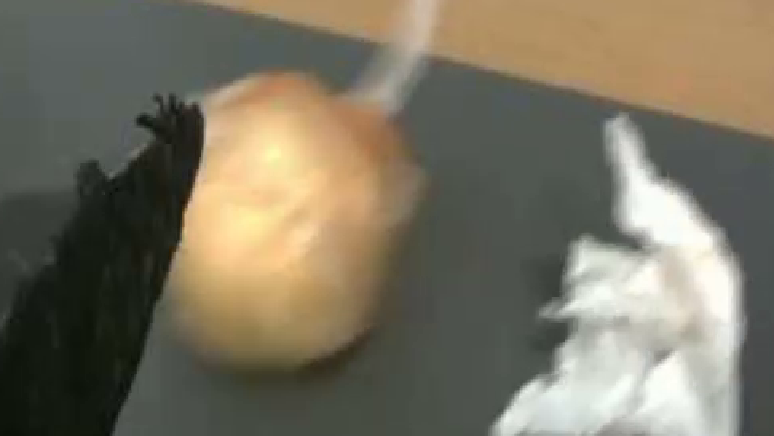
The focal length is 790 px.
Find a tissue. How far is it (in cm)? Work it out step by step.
Pixel: (637, 339)
Opposite edges: (561, 283), (742, 351)
Span in the image = sqrt((742 - 561)^2 + (351 - 283)^2) = 193 px
True span: about 5.7 cm
Distance from the camera = focal length * true span / span in the image = 790 * 5.7 / 193 = 23.3 cm
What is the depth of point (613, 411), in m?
0.23
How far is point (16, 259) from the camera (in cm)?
8.7
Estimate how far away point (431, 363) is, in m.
0.26
